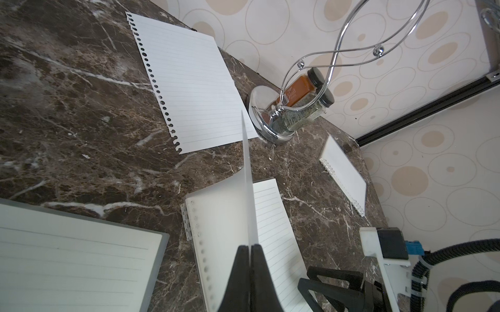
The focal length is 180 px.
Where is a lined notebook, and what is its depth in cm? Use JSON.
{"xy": [198, 98], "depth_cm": 31.6}
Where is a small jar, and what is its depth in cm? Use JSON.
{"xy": [292, 119], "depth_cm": 39.4}
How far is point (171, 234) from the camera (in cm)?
20.8
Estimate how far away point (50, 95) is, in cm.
19.1
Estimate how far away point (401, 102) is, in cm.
63.6
